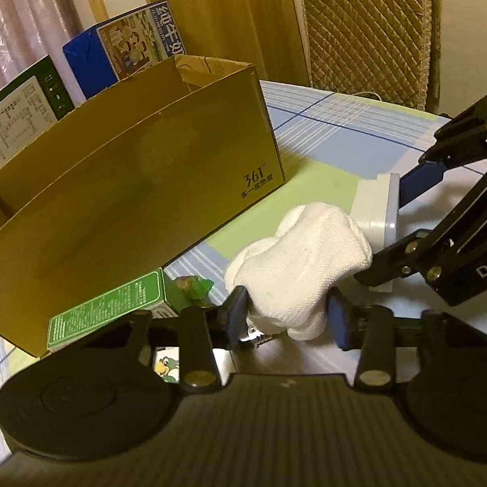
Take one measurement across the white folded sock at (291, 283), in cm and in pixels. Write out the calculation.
Actual span ≈ 6.9 cm
Edge pixels: (252, 316), (359, 227)
Apparent span = √((359 − 252)² + (316 − 227)²) = 139 px
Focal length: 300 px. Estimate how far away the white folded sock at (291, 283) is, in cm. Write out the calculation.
Depth = focal length × actual span ÷ apparent span = 300 × 6.9 ÷ 139 = 14.9 cm
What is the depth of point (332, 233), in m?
0.141
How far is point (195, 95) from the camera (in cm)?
20.0
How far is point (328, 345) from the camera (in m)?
0.185
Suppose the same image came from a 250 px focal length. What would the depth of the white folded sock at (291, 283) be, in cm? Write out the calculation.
Depth = focal length × actual span ÷ apparent span = 250 × 6.9 ÷ 139 = 12.4 cm
